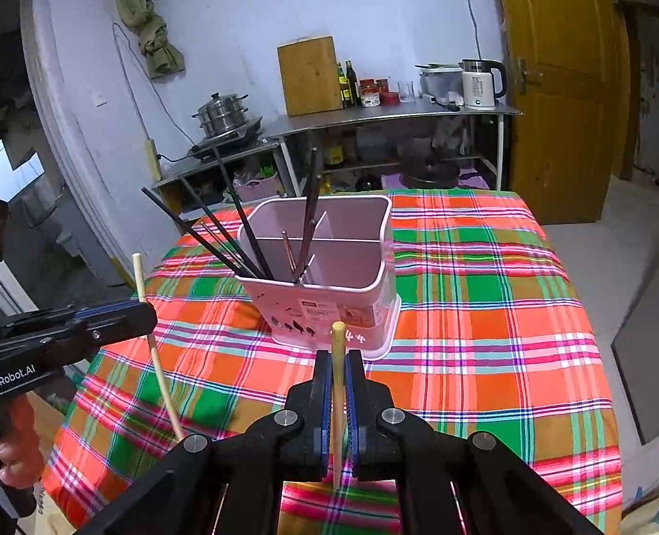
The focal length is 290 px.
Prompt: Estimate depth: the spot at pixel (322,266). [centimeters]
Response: approximately 29.0 cm

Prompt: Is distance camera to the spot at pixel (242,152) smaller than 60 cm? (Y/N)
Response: N

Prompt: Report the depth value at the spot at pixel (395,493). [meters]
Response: approximately 0.187 m

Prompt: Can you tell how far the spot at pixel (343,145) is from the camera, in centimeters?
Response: approximately 152.5 cm

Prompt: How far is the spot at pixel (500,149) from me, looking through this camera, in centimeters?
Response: approximately 113.2 cm

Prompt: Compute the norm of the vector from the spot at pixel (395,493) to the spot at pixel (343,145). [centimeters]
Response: approximately 159.6 cm

